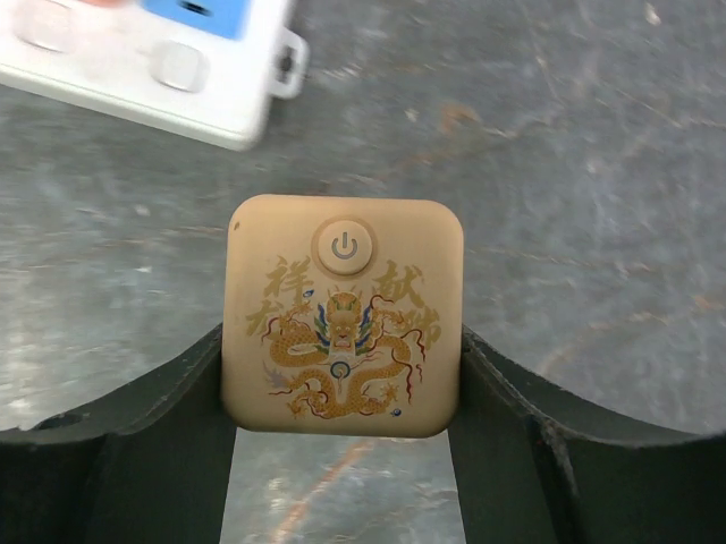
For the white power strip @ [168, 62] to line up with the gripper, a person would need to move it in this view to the right.
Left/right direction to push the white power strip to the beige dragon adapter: right.
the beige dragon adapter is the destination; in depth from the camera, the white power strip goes closer
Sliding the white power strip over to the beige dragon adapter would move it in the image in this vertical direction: down.
